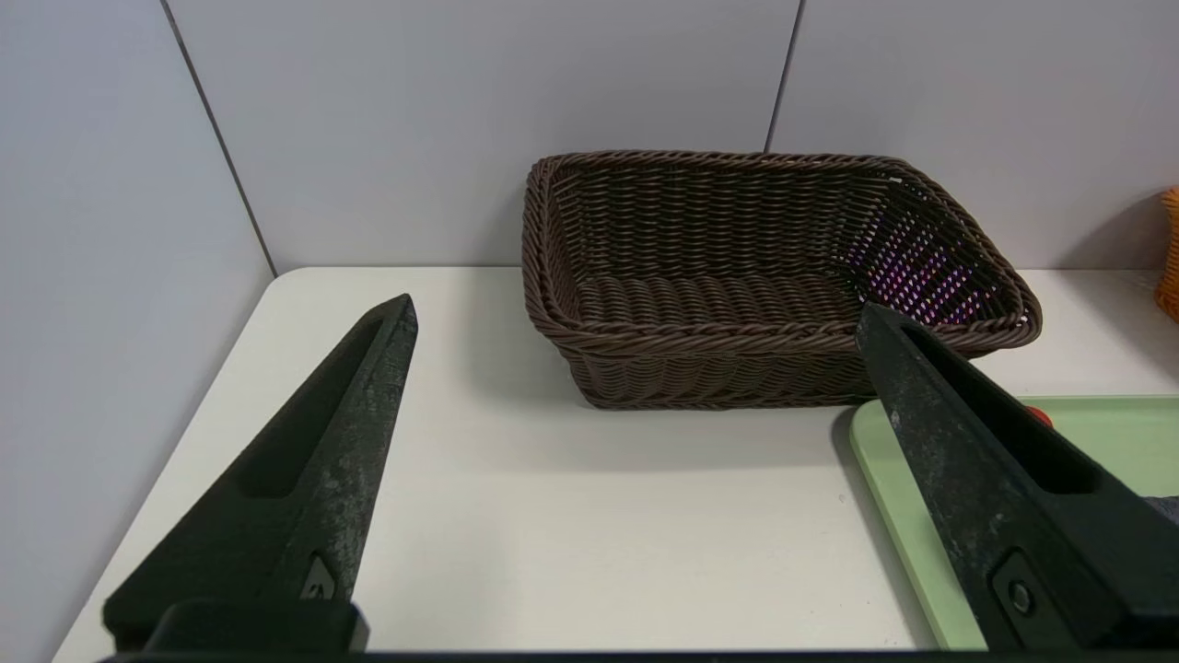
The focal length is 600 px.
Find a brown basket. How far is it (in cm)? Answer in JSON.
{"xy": [710, 259], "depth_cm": 48.7}
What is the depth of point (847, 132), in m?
0.442
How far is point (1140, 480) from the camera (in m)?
0.366
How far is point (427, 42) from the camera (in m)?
0.388
